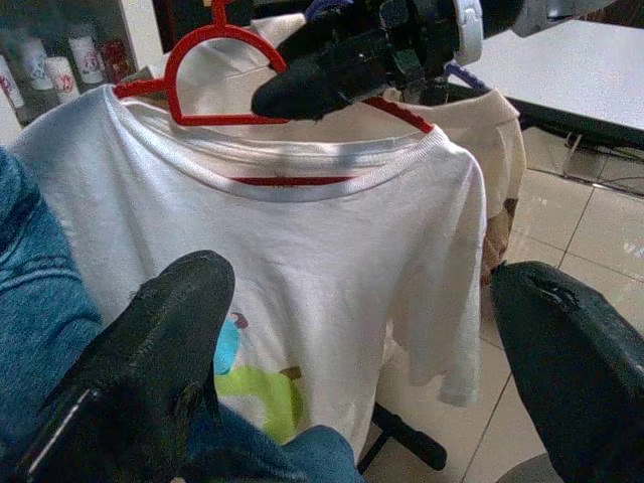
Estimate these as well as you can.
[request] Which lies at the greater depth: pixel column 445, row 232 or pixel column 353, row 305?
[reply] pixel column 353, row 305
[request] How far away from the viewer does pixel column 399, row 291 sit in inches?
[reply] about 16.3 inches
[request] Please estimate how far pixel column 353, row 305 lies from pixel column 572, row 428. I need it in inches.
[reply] about 13.4 inches
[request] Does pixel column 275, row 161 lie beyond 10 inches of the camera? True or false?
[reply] true
